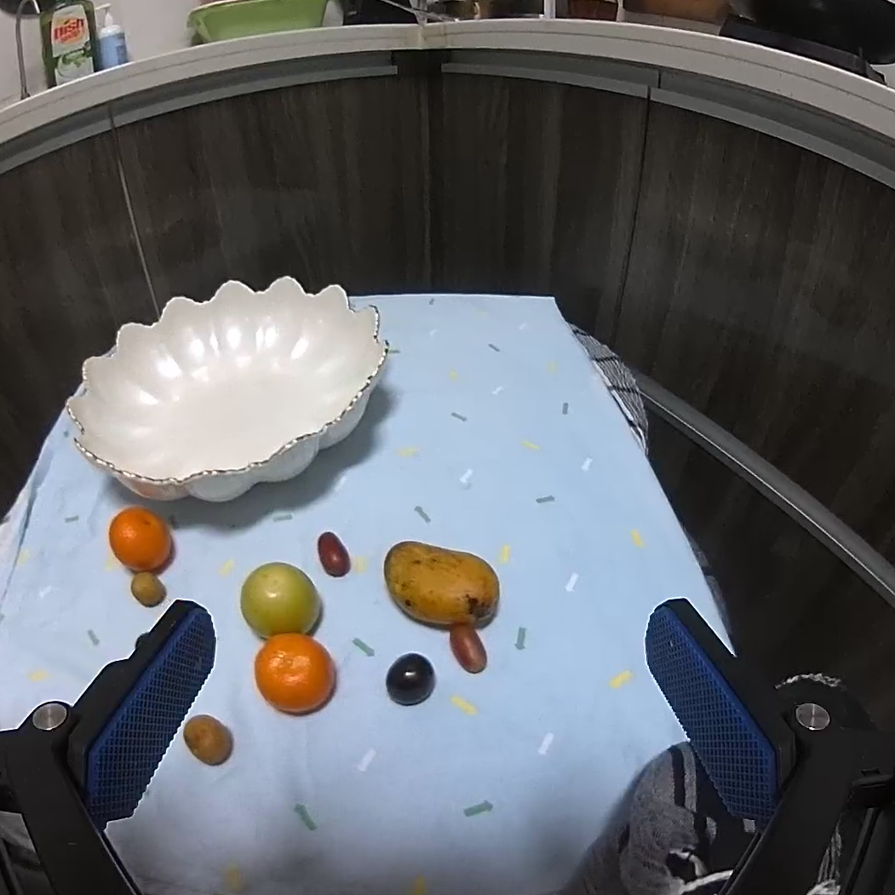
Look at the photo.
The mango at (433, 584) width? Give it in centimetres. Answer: 4.5
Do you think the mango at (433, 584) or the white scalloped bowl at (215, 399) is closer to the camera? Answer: mango
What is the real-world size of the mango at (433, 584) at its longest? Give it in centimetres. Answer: 7.0
